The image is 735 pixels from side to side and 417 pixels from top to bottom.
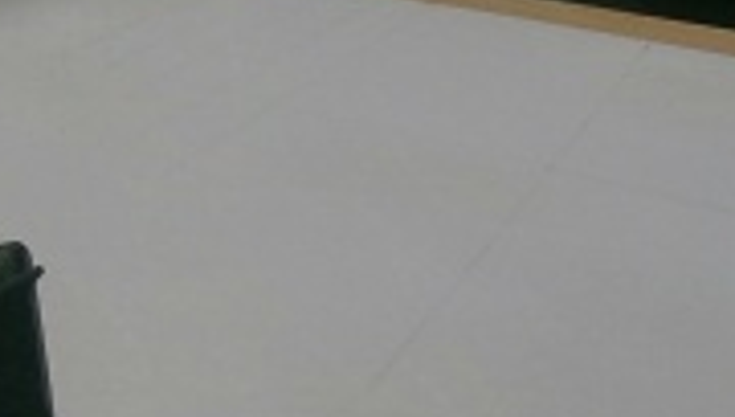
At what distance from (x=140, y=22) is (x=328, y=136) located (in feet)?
0.551

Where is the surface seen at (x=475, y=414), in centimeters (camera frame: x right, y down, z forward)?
(2.7, 5.1, 21.5)

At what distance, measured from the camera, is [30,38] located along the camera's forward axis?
44.4 centimetres

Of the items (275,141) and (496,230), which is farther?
(275,141)

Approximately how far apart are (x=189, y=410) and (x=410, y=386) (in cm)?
5.5

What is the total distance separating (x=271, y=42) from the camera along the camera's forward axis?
17.22 inches

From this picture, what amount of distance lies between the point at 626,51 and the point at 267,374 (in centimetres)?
27.9

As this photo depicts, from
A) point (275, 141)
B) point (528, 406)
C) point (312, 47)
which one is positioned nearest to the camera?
point (528, 406)

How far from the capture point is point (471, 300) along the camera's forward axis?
256 millimetres

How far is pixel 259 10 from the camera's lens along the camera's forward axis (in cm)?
48.1

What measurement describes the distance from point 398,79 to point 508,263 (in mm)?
149

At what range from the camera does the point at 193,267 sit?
0.271 m

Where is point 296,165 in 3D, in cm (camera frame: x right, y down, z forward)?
(-2.6, -1.5, 32.8)

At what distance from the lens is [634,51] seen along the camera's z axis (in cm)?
43.0

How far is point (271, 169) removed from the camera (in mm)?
326

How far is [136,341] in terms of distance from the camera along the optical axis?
24.1 cm

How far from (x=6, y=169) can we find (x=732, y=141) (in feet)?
0.905

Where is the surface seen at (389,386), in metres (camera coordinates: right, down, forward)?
(0.006, 0.045, 0.224)

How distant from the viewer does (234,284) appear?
10.39 inches

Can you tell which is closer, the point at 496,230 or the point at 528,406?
the point at 528,406

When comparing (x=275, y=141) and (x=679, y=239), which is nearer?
(x=679, y=239)

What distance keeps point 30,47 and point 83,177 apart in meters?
0.143

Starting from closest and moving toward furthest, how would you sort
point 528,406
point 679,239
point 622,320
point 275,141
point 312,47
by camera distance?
point 528,406, point 622,320, point 679,239, point 275,141, point 312,47
